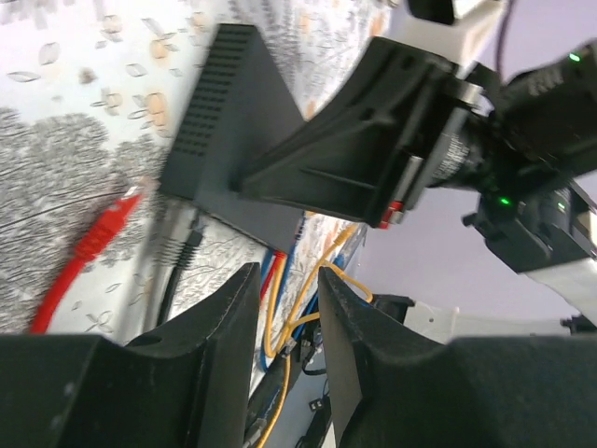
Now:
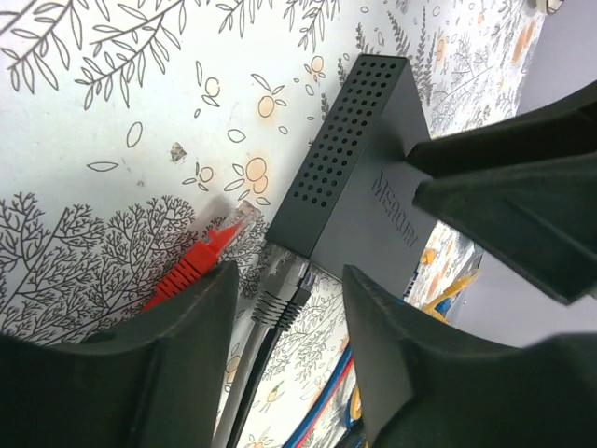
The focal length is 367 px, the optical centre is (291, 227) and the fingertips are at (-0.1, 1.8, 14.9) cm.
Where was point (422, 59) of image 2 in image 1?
[288, 29]
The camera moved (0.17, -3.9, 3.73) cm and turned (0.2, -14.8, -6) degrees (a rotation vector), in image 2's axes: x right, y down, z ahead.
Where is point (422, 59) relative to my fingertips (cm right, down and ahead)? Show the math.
Same point in image 1: (288, 29)
Lens distortion: small
Without the rotation = (288, 29) rotated by (-0.2, 14.8, 6) degrees = (406, 29)
Shift in y = 29 − 59 = -30 px
Pixels from centre = 29 − 227 = -198 px
Depth = (focal length × move down − pixels from centre × move ahead) / shift = (367 × (-3.9) − (-198) × 3.73) / (-30) = (-1431.3 − (-738.54)) / (-30) = -692.76 / (-30) = 23.1 cm
Right of the camera ≈ 8.3 cm
Down from the camera ≈ -10.7 cm
Offset = (right, down, depth) − fingertips = (8.3, -10.7, 23.1) − (-0.1, 1.8, 14.9) = (8.4, -12.5, 8.2) cm
Between the fingers? no
